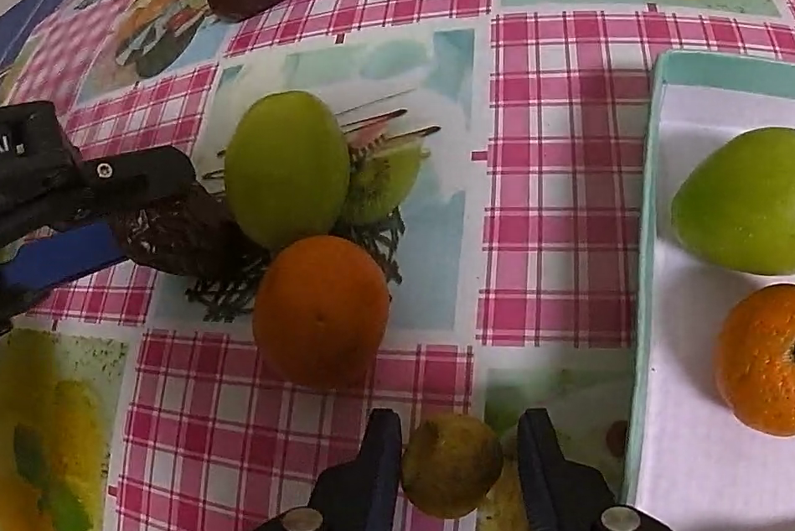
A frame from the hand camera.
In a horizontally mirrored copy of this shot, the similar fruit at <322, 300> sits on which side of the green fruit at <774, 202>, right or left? Right
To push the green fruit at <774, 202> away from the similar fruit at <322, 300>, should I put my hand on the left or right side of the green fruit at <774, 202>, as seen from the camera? Left
